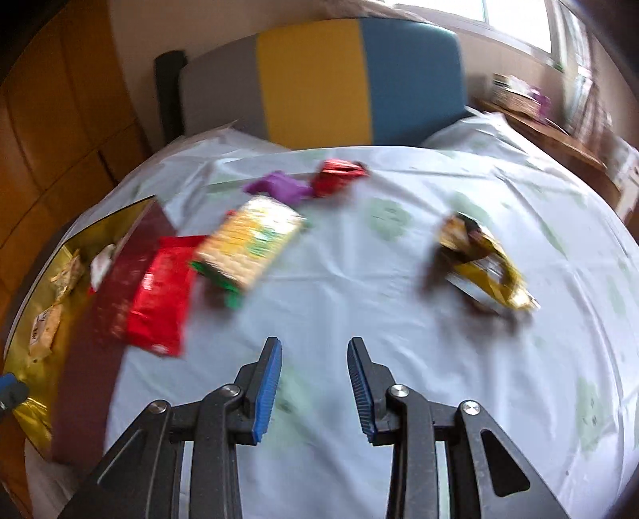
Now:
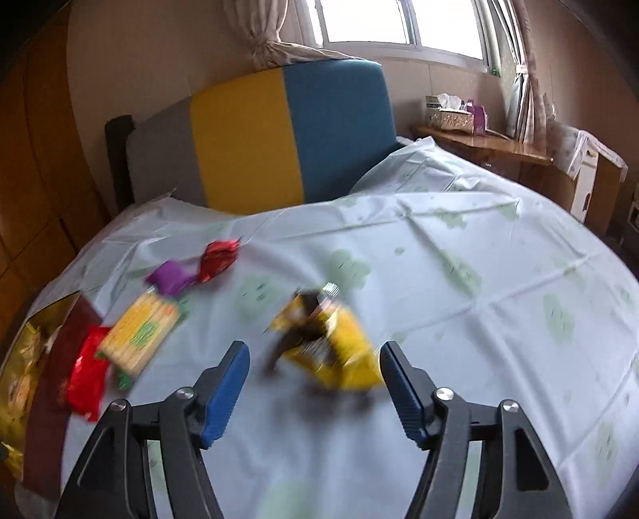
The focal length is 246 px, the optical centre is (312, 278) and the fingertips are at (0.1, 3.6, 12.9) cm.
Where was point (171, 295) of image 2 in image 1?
[288, 205]
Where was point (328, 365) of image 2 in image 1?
[500, 282]
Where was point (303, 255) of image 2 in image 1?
[425, 189]
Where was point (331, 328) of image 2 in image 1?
[497, 250]
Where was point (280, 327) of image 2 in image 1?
[443, 246]
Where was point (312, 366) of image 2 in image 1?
[486, 281]
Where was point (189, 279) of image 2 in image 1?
[305, 193]
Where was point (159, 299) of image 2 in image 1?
[274, 206]
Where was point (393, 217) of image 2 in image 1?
[494, 176]
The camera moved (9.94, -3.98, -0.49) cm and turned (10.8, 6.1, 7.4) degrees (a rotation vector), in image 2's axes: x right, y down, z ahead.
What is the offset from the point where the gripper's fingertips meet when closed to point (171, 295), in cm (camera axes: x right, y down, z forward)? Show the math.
In image 1: (288, 205)
Lens distortion: too large to triangulate
Depth by eye ~ 24.3 cm
Right of the camera ~ -15.8 cm
Down from the camera ~ 1.9 cm
From the fingertips = (right, down, depth) - fingertips = (-15.8, 1.9, 24.3) - (0.1, 3.6, 12.9) = (-15.9, -1.7, 11.4) cm
Between the fingers? no
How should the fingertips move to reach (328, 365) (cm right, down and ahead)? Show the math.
In image 1: (500, 282)
Lens distortion: too large to triangulate
Depth by eye ~ 14.1 cm
Right of the camera ~ 0.9 cm
Down from the camera ~ 5.3 cm
From the fingertips = (right, down, depth) - fingertips = (0.9, 5.3, 14.1) - (0.1, 3.6, 12.9) = (0.8, 1.7, 1.2) cm
Between the fingers? no
